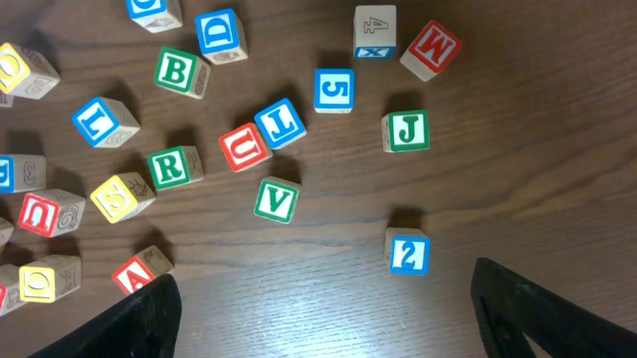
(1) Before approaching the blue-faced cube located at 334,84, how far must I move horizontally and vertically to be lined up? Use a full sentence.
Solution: Aiming the tool tip at the blue-faced cube located at 334,84 without moving forward requires 0.5 in right and 1.3 in up.
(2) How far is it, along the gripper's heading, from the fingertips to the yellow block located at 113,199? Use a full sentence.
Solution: Along the tool axis, the yellow block located at 113,199 sits beyond the tool tip by 6.1 in.
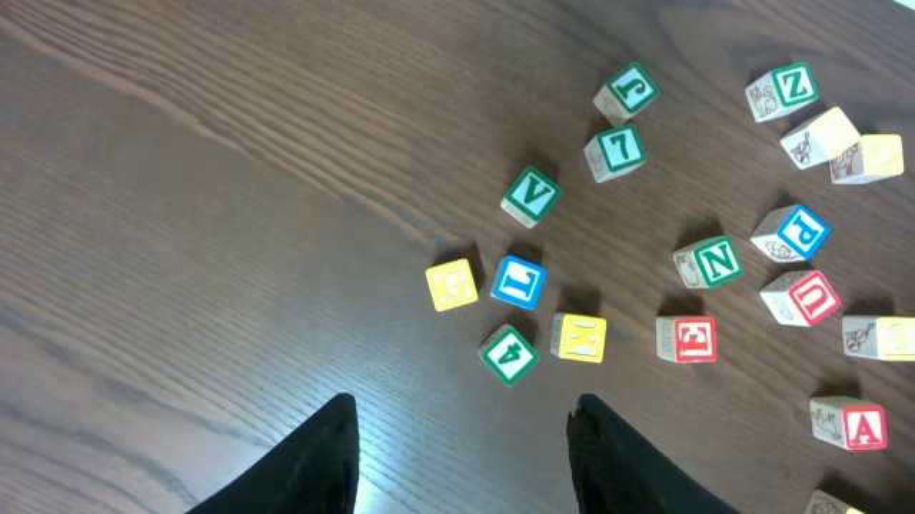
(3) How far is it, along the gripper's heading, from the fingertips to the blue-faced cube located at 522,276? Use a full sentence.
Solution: Along the tool axis, the blue-faced cube located at 522,276 sits beyond the tool tip by 8.3 in.
